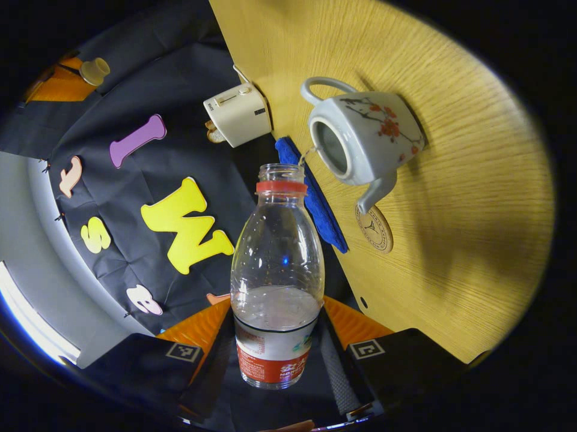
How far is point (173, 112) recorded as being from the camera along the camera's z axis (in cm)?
54.4

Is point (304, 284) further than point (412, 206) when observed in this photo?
No

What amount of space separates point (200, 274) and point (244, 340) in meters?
0.675

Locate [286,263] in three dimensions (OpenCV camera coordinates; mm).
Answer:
(-1, 26, 91)

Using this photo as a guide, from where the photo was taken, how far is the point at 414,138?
0.097 metres

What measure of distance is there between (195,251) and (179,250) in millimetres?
72

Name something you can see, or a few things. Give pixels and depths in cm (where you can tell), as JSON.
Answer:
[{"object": "teapot", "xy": [359, 144], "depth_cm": 8.9}, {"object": "lid", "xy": [94, 70]}, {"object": "water bottle", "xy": [277, 281]}, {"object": "coaster", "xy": [374, 228]}]

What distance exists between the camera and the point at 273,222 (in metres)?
0.097

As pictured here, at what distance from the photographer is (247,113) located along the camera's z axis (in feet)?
1.327

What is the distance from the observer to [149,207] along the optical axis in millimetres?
606

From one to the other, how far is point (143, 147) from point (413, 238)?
0.893m

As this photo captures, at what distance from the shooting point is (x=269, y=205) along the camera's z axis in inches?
3.97

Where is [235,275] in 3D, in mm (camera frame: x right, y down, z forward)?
(-28, 36, 96)

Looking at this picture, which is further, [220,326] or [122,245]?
[122,245]

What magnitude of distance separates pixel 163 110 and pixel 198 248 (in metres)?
0.641

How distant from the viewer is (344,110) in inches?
3.35

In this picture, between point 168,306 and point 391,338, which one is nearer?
point 391,338

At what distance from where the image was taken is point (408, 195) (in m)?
0.173
